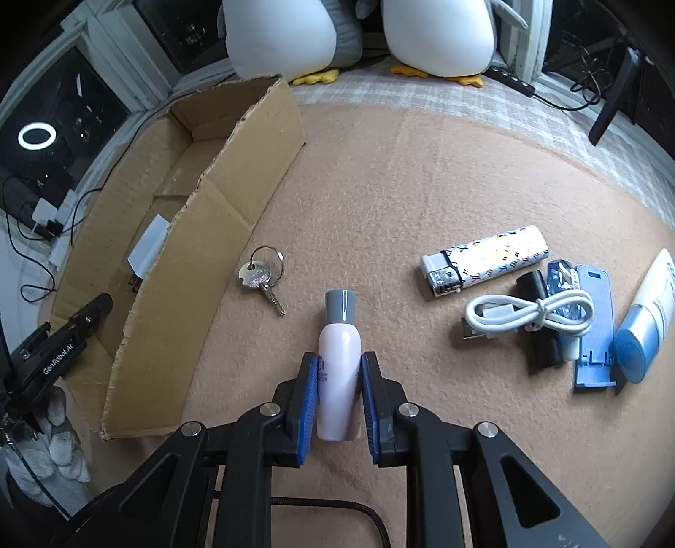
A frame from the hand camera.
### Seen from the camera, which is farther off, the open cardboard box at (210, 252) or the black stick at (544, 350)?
It's the open cardboard box.

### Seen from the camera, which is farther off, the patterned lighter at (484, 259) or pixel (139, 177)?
It's pixel (139, 177).

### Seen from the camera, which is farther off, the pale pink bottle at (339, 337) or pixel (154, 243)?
It's pixel (154, 243).

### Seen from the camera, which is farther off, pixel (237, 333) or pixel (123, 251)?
It's pixel (123, 251).

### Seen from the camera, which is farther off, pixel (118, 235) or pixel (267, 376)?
It's pixel (118, 235).

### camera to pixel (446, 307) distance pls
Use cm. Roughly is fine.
Pixel (446, 307) sits about 13 centimeters away.

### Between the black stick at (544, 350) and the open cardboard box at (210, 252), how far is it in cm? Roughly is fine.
That's roughly 18 centimeters.

